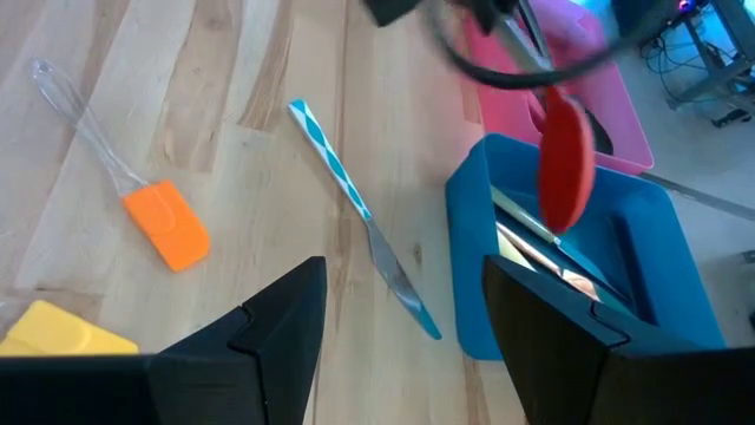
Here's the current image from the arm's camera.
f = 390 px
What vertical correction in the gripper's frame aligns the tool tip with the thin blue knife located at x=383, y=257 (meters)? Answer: down by 0.091
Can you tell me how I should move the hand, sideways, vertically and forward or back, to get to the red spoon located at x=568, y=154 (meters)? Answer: right by 0.115, up by 0.002, forward by 0.153
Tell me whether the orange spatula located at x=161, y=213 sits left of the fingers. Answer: Yes.
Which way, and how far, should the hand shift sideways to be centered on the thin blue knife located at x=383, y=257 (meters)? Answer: left by 0.005
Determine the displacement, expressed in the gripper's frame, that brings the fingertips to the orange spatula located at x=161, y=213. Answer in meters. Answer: left by 0.151, down by 0.034, forward by 0.136
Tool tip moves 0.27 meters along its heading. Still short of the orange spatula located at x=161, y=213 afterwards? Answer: No.
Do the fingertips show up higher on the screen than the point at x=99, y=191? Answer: No.
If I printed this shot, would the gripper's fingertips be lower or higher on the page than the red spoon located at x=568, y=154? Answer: Lower.
